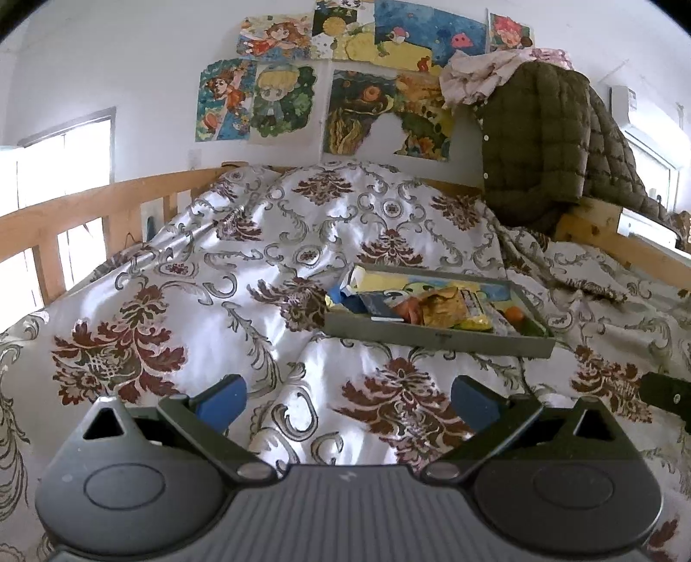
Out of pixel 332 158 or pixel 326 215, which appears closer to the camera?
pixel 326 215

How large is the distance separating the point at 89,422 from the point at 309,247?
64.6 centimetres

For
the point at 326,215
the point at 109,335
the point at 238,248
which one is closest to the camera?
the point at 109,335

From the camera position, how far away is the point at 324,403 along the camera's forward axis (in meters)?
0.314

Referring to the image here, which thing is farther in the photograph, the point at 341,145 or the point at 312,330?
the point at 341,145

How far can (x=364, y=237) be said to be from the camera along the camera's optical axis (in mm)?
756

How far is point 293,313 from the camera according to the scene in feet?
1.517

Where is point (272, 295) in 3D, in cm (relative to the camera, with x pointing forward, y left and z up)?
(51.2, 12.5, 0.7)

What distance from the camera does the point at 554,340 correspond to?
0.399 m

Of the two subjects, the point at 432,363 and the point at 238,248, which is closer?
the point at 432,363

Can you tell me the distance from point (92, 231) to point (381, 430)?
1665 millimetres

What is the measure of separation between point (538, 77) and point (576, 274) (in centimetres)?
67.6

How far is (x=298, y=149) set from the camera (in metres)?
1.181

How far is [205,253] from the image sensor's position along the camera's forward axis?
0.487 metres

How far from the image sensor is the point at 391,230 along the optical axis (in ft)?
2.590

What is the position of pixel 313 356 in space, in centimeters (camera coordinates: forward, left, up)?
(36.1, 4.1, -6.5)

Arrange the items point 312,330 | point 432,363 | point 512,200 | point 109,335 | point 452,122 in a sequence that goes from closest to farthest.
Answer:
1. point 109,335
2. point 432,363
3. point 312,330
4. point 512,200
5. point 452,122

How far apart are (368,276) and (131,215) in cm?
50.9

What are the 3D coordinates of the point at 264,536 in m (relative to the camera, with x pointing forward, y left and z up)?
(0.041, 0.014, -0.039)

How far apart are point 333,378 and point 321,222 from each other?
479 mm

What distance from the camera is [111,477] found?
0.147 ft

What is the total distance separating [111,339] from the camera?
277 mm

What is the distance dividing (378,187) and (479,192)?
58.0cm
